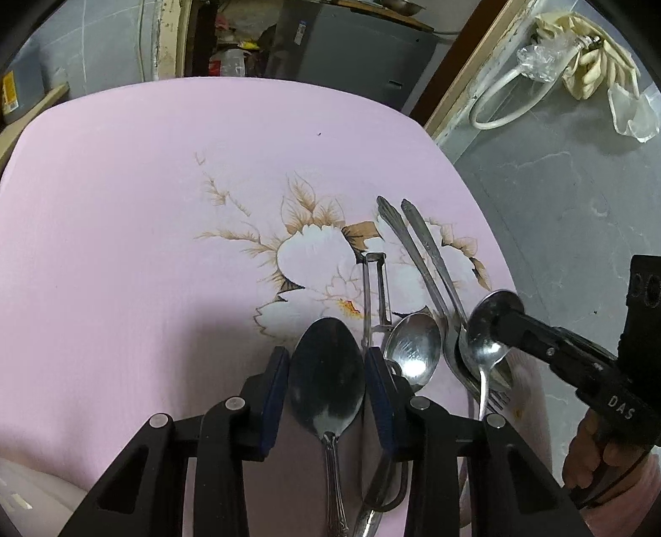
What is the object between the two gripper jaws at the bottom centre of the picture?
A metal spoon
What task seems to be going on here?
Picking up or sorting cutlery
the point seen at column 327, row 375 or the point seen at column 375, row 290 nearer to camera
point seen at column 327, row 375
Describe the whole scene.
A pale pink surface with a floral design holds several metal spoons, forks and other utensils. Black gripper jaws reach in from the bottom, and a hand holding another black device is at the right. Behind the surface are a grey floor, a doorway with a dark grey box-like object, and a white hose with crumpled plastic.
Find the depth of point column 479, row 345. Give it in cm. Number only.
12.6
